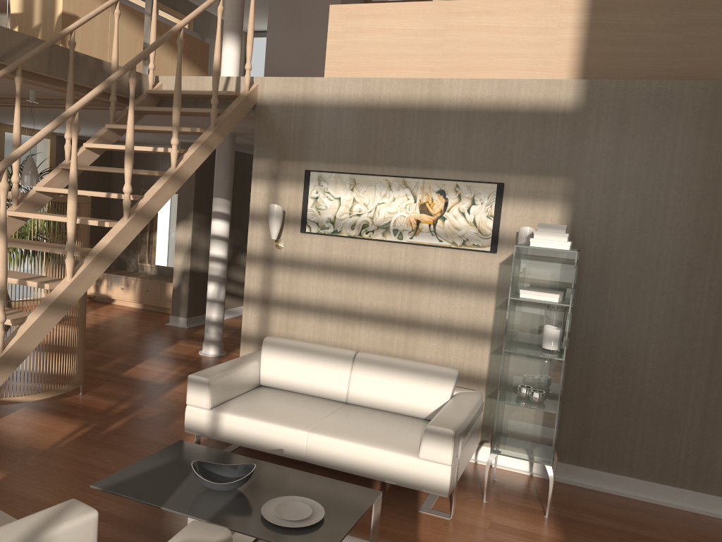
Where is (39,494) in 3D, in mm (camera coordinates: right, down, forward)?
(-1800, 1248, 3496)

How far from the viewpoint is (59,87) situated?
456cm

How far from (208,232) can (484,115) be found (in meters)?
4.95

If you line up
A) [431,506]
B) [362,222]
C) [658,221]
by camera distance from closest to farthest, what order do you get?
[431,506] → [658,221] → [362,222]

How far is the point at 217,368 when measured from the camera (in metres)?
4.24

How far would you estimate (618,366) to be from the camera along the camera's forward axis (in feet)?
13.6

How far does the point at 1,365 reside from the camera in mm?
3090

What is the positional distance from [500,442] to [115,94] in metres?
3.81

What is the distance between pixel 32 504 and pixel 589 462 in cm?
344

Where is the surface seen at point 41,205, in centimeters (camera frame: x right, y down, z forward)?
(-220, -45, 431)

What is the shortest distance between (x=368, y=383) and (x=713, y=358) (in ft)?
7.23

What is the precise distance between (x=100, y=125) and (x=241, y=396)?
4321 mm

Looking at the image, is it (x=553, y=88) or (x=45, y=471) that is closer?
(x=45, y=471)

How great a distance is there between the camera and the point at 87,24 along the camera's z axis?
19.5 ft

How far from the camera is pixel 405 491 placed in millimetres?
3926

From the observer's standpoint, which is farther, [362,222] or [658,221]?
[362,222]

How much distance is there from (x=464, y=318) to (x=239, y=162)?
5325 millimetres

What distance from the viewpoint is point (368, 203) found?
15.4ft

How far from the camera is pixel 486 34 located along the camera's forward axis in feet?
14.8

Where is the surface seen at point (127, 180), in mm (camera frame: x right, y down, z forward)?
(-1410, -548, 3783)

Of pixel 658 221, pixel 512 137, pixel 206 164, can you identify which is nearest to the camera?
pixel 658 221

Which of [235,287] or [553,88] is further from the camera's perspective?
[235,287]

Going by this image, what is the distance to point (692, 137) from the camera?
3.90 meters
